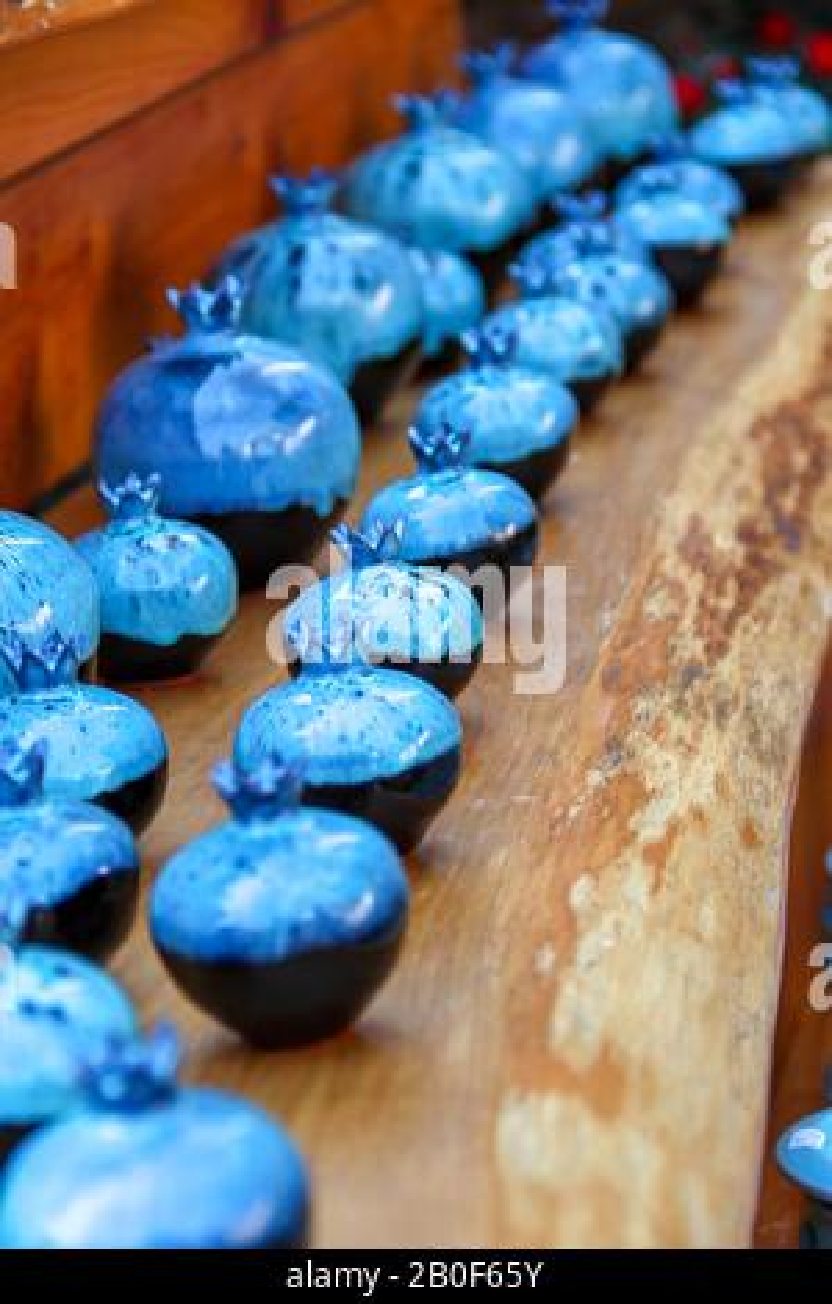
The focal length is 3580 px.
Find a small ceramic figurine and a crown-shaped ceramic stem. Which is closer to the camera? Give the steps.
Small ceramic figurine: at (234, 436), depth ≈ 146.7 cm
Crown-shaped ceramic stem: at (134, 1072), depth ≈ 95.1 cm
Depths: 95.1 < 146.7
Closer to the camera: crown-shaped ceramic stem
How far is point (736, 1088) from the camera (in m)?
1.140
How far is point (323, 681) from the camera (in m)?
1.208
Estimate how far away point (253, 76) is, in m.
1.896
